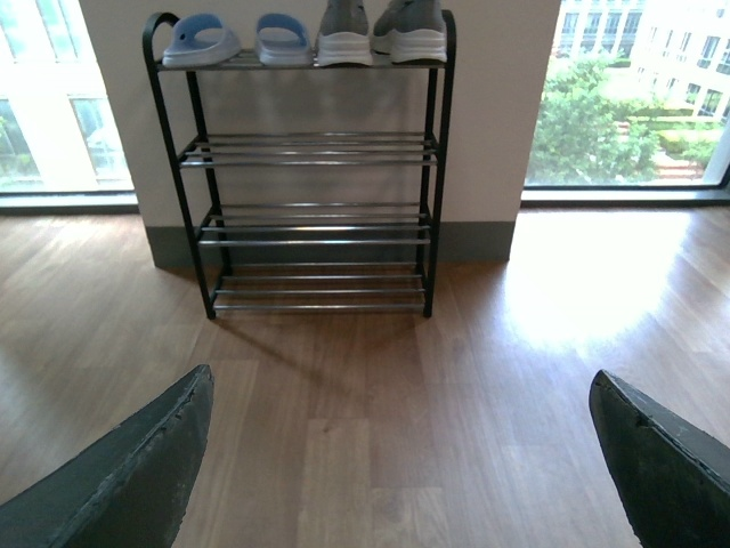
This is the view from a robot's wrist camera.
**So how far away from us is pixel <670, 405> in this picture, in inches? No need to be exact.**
30 inches

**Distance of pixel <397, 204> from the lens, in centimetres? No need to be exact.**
113 centimetres

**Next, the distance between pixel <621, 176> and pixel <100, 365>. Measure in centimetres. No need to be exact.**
154 centimetres

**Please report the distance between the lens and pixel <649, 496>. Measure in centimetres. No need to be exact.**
8 centimetres

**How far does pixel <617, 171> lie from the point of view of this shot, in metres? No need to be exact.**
1.45 metres

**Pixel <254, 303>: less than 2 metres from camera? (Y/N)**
Y

